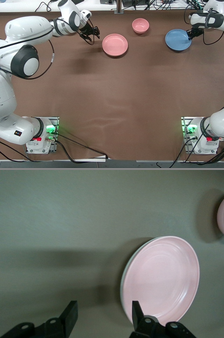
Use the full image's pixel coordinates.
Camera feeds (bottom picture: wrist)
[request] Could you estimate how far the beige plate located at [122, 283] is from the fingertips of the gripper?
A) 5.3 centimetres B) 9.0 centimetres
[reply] B) 9.0 centimetres
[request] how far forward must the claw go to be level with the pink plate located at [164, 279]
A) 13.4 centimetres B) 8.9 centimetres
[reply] A) 13.4 centimetres
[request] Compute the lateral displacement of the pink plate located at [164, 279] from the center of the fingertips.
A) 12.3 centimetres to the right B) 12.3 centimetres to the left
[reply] A) 12.3 centimetres to the right
